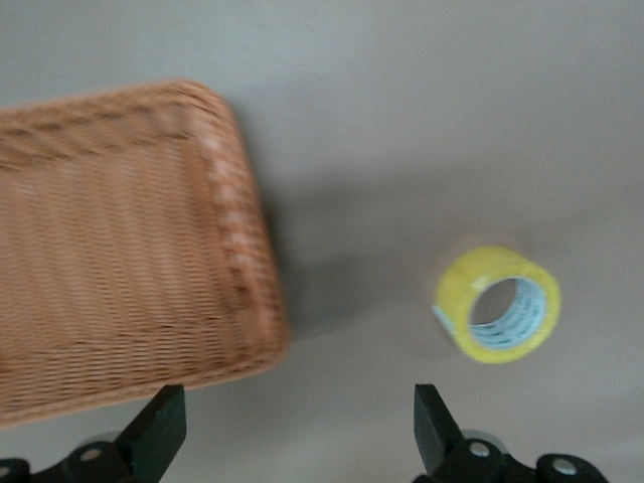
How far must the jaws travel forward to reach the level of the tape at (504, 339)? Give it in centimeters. 22.8 cm
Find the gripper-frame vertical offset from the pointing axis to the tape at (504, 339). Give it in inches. 2.1 in down
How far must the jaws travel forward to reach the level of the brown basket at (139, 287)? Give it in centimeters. 20.2 cm
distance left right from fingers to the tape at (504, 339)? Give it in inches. 7.6 in to the right
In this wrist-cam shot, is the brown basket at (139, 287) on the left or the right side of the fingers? left
